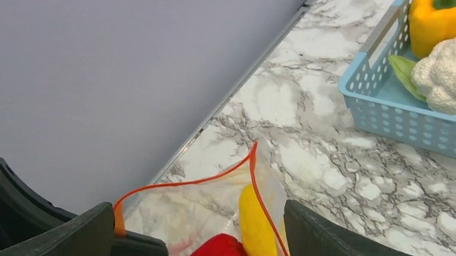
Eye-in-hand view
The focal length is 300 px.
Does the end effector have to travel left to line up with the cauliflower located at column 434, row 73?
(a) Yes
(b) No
(b)
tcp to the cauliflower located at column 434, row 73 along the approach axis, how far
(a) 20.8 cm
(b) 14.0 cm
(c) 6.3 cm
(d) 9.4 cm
(a)
